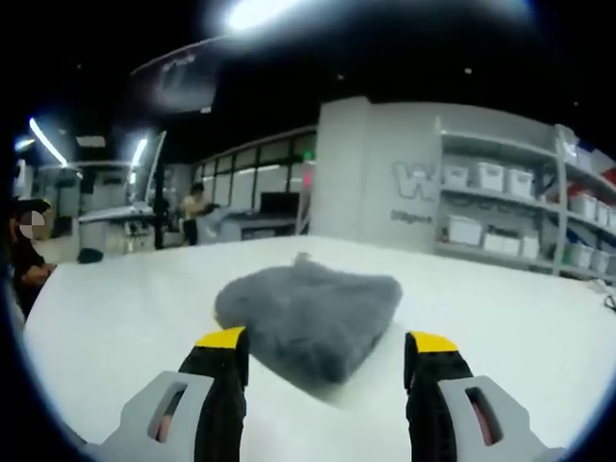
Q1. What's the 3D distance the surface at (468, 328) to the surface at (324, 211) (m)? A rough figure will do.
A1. Approximately 2.6 meters

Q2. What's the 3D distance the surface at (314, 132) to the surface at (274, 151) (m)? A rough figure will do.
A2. Approximately 1.0 meters

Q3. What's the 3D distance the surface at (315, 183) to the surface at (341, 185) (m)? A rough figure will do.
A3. Approximately 0.4 meters

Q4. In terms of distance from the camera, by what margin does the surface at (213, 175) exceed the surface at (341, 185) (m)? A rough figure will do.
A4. Approximately 2.3 meters

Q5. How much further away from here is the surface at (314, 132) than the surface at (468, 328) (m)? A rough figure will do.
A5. Approximately 3.2 meters

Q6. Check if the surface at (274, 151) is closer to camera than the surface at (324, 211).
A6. No

